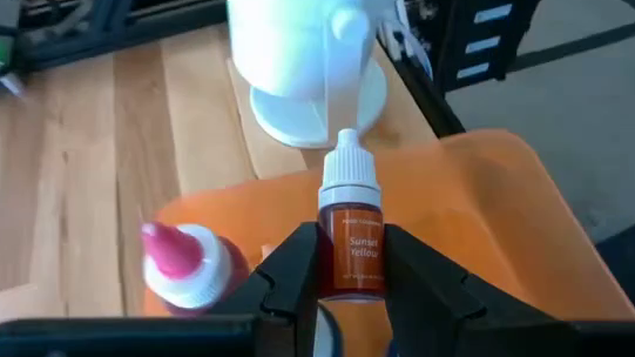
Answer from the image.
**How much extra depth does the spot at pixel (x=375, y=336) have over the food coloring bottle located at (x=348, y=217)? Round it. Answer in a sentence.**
Measured from the camera, the spot at pixel (x=375, y=336) sits behind the food coloring bottle located at (x=348, y=217) by 9 cm.

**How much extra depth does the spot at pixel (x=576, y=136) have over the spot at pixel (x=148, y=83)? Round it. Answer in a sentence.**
Measured from the camera, the spot at pixel (x=576, y=136) sits behind the spot at pixel (x=148, y=83) by 81 cm.

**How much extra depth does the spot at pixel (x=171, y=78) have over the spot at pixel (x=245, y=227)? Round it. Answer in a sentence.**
Measured from the camera, the spot at pixel (x=171, y=78) sits behind the spot at pixel (x=245, y=227) by 9 cm.

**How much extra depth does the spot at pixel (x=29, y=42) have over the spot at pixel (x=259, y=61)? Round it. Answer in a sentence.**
Measured from the camera, the spot at pixel (x=29, y=42) sits behind the spot at pixel (x=259, y=61) by 13 cm.

